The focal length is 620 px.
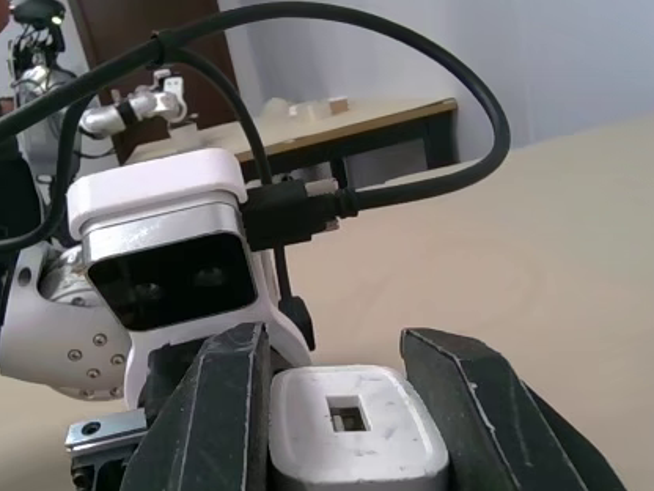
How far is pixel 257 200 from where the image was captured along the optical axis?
0.614 ft

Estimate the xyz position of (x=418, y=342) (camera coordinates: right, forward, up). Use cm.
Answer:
(1.4, 9.5, -1.5)

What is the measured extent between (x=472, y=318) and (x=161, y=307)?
0.755 ft

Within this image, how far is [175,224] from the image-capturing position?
6.28 inches

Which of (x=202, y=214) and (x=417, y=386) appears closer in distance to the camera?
(x=417, y=386)

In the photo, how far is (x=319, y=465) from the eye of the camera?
2.89 inches

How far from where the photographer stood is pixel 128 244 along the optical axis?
0.510 feet

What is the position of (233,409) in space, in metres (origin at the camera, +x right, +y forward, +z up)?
(-0.010, 0.068, -0.018)

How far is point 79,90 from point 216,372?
13.9 centimetres

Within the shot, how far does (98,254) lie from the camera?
0.154 metres

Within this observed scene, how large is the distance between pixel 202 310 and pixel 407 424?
0.107 meters

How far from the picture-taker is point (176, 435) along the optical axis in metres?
0.066

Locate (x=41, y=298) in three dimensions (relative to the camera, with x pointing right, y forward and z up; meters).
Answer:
(-0.109, 0.231, -0.020)

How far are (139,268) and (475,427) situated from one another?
0.113 metres

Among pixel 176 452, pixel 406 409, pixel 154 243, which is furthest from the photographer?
pixel 154 243

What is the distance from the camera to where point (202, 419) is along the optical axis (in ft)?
0.219

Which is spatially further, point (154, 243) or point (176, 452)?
point (154, 243)

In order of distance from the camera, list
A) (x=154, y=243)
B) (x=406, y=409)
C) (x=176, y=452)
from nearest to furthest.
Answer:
(x=176, y=452) → (x=406, y=409) → (x=154, y=243)

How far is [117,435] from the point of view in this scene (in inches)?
6.43

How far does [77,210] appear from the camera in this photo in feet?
0.524

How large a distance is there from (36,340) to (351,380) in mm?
178

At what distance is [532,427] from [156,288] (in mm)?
121

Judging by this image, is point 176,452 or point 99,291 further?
point 99,291
